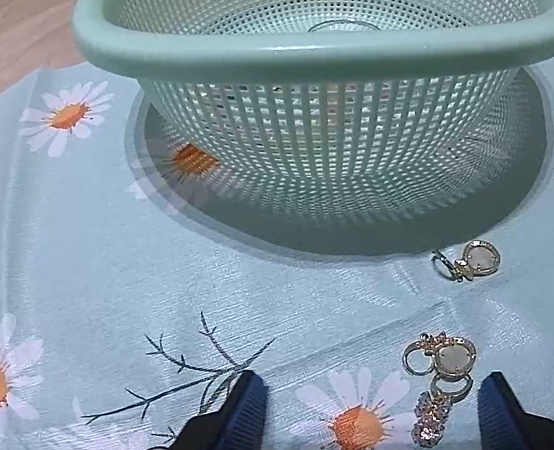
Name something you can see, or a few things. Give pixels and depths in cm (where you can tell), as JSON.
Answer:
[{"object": "mint-green mesh basket", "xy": [327, 41]}, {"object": "crystal earring", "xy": [441, 382], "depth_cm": 11.1}]

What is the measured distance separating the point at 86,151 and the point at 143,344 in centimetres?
11.0

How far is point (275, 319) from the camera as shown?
0.132 meters

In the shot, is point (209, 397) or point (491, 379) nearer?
point (491, 379)

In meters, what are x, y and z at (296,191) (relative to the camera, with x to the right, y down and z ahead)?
(0.007, -0.013, 0.160)

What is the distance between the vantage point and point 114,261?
0.152m

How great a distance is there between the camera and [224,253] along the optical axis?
148mm

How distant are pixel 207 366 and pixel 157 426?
26 millimetres

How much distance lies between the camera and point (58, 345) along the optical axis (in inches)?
5.28

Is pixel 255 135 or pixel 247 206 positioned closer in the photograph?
pixel 255 135

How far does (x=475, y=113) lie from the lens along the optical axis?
131 mm

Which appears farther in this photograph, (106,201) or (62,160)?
(62,160)

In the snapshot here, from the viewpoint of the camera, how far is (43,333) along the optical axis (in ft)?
0.452

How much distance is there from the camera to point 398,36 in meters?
0.082

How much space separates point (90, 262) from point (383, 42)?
0.132m

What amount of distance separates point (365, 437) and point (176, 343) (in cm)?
6.8

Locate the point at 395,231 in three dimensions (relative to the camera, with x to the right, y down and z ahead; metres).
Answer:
(0.043, 0.002, 0.146)

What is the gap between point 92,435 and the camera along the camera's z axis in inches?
4.48
